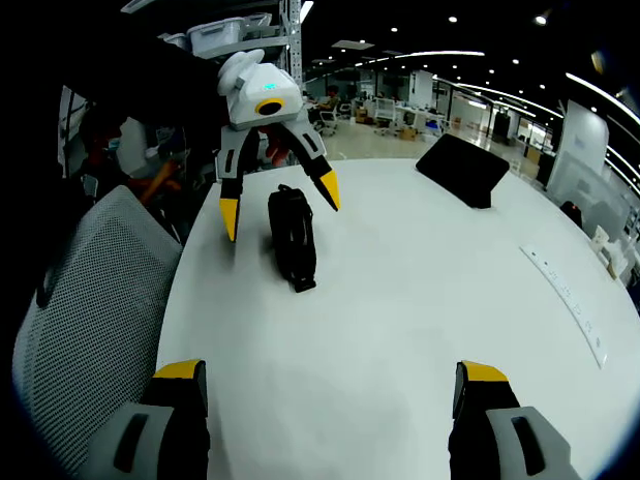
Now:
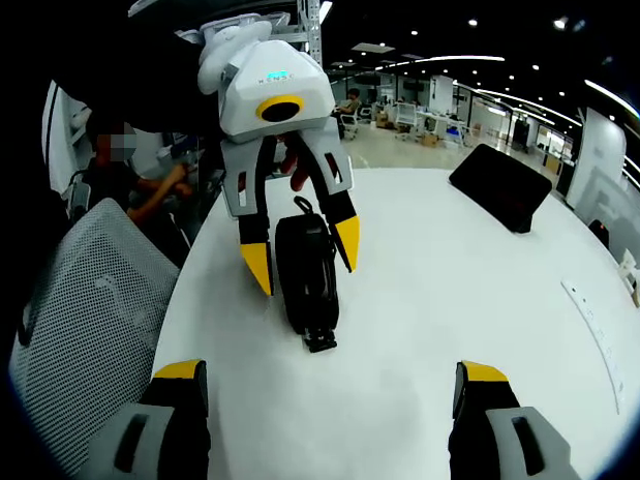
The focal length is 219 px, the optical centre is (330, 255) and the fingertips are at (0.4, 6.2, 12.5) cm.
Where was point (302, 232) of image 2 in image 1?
[286, 199]
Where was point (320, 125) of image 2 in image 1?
[295, 117]
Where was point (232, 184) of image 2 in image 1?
[223, 158]
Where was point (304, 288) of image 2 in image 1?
[289, 235]
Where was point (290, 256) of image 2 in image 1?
[278, 214]
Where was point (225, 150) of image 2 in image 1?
[224, 134]
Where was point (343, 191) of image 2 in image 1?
[320, 156]
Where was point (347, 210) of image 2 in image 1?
[325, 167]
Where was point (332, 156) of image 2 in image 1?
[308, 136]
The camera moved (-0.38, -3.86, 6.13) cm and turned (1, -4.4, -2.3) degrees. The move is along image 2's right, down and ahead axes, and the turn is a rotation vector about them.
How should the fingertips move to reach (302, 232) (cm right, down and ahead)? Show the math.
In image 1: (286, 199)
Lens distortion: small
With the camera's turn undone = (286, 199) rotated by (-1, 4.4, 2.3) degrees = (306, 202)
Parallax in y = 202 - 232 = -30 px
Pixels from centre = 202 - 255 = -53 px
Depth = (focal length × move down - pixels from centre × move ahead) / parallax = (219 × (-3.86) - (-53) × 6.13) / (-30) = (-845.34 - (-324.89)) / (-30) = -520.45 / (-30) = 17.3 cm
Right of the camera = (x - centre x) × depth / focal length = (302 - 330) × 17.3 / 219 = -2.2 cm
Down from the camera = (y - centre y) × depth / focal length = (232 - 255) × 17.3 / 219 = -1.8 cm
From the fingertips = (right, down, depth) - fingertips = (-2.2, -1.8, 17.3) - (0.4, 6.2, 12.5) = (-2.6, -8.0, 4.8) cm
Between the fingers? no
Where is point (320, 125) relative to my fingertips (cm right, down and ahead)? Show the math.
In image 1: (295, 117)
Lens distortion: too large to triangulate
Estimated depth ≈ 14.8 cm
Right of the camera ≈ -0.8 cm
Down from the camera ≈ -10.0 cm
From the fingertips = (right, down, depth) - fingertips = (-0.8, -10.0, 14.8) - (0.4, 6.2, 12.5) = (-1.2, -16.2, 2.3) cm
Between the fingers? no
